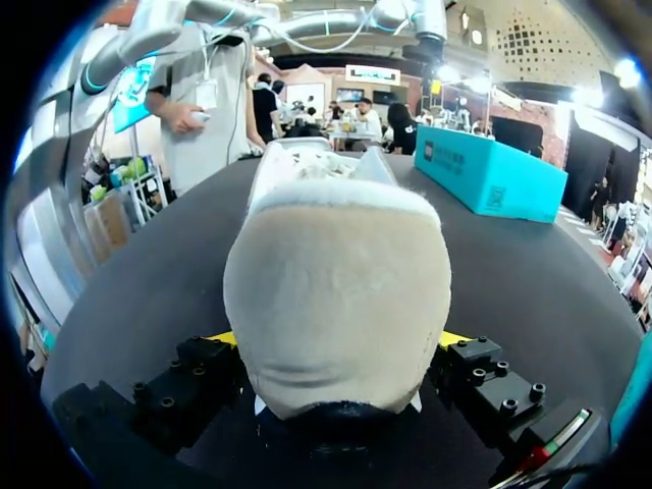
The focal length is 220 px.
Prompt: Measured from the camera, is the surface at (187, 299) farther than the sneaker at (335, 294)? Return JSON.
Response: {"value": true}

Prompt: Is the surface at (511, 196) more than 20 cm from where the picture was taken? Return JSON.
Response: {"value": true}

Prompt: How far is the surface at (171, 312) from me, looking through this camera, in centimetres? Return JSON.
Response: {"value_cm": 14.6}

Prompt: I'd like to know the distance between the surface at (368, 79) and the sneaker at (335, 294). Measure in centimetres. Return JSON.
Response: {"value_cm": 523.4}

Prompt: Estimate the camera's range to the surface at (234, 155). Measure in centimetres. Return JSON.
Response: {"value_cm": 74.3}

